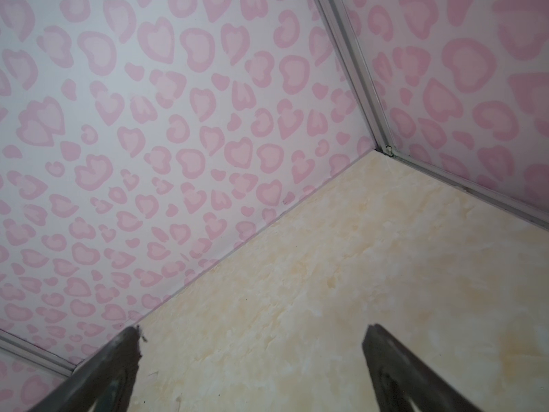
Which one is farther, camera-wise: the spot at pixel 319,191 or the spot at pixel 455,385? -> the spot at pixel 319,191
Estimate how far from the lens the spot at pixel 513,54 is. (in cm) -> 28.0 cm
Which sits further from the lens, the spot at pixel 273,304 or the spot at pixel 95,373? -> the spot at pixel 273,304
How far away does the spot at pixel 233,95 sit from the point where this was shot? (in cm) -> 50.5 cm
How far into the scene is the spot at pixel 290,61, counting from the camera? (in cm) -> 50.2 cm
